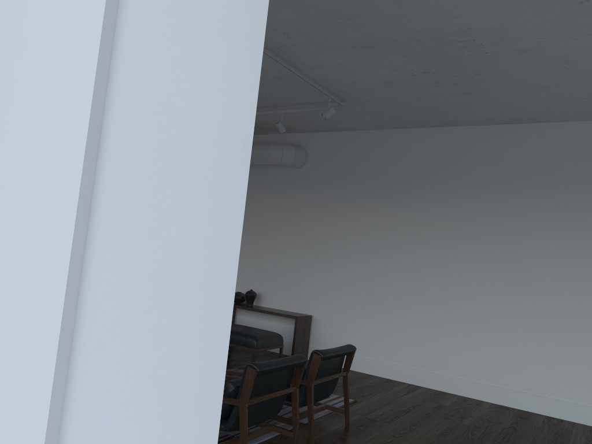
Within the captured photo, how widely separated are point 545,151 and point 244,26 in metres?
5.67

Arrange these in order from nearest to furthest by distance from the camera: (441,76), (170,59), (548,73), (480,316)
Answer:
(170,59), (548,73), (441,76), (480,316)

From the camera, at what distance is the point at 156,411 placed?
84 centimetres

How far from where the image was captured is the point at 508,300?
583 cm

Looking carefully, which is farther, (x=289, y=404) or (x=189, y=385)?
(x=289, y=404)

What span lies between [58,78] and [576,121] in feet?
18.8

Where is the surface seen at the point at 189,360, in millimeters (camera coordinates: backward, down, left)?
(-898, 243, 187)

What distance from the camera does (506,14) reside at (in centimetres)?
355

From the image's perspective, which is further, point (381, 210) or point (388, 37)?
point (381, 210)

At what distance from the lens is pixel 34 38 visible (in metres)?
1.48

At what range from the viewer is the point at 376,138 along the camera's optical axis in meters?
6.94

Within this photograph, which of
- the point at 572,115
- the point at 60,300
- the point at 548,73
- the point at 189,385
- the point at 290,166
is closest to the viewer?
the point at 189,385

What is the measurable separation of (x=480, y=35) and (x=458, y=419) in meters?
3.52

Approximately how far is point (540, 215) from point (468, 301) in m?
1.27

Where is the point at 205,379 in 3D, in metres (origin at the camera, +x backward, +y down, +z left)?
(-0.94, 0.29, 0.17)

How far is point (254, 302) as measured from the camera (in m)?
7.69

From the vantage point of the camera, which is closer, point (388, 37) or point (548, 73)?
point (388, 37)

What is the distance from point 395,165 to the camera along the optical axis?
6.75 m

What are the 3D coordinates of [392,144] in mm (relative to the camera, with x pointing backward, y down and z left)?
(-6799, -1031, -1284)

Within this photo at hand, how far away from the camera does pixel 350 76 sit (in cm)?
507

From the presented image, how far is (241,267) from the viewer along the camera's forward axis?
789 cm

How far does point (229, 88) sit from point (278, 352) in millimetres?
6744

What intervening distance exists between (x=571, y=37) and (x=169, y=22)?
3854mm
